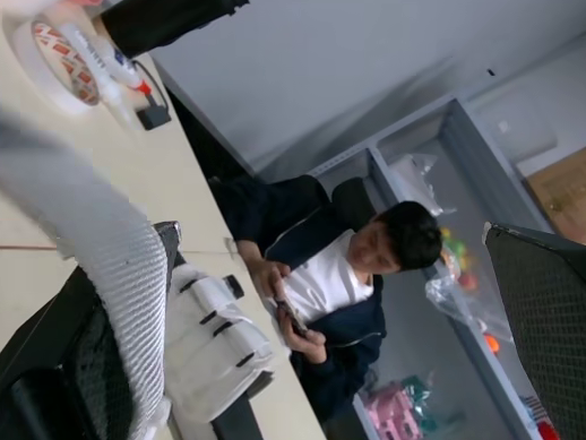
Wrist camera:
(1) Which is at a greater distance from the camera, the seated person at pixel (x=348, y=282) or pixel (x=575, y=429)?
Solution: seated person at pixel (x=348, y=282)
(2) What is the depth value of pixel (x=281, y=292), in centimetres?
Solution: 100.8
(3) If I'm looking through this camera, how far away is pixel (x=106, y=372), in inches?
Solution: 2.6
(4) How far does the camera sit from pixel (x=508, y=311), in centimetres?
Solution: 9.6
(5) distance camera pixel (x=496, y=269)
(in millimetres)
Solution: 101
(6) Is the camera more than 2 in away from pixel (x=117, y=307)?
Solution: Yes
